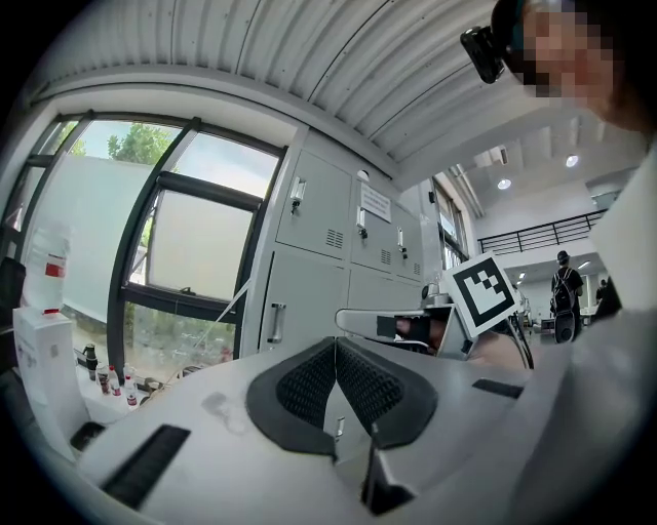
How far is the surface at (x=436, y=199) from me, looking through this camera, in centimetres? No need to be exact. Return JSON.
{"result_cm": 325}
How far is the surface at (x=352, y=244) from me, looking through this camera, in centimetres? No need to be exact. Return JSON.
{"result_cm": 61}
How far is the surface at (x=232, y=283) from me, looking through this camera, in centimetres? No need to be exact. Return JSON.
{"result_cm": 104}
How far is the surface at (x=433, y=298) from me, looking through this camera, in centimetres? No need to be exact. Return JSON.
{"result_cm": 14}
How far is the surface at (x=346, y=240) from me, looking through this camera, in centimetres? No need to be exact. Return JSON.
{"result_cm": 59}
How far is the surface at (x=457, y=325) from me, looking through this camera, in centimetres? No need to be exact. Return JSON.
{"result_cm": 10}
